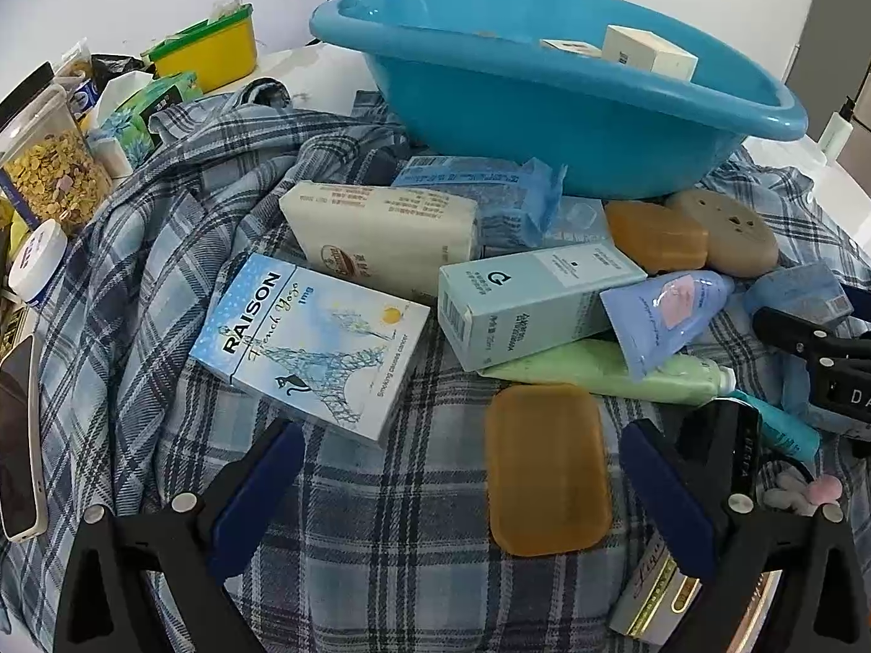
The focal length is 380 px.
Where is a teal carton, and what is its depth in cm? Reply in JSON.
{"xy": [520, 304], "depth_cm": 12.0}
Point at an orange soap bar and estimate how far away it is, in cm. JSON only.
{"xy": [544, 447], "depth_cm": 12.2}
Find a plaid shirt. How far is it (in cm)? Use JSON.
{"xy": [378, 584], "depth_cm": 10.7}
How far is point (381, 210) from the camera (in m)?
0.127
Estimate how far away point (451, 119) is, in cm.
17.2
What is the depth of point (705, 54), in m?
0.231
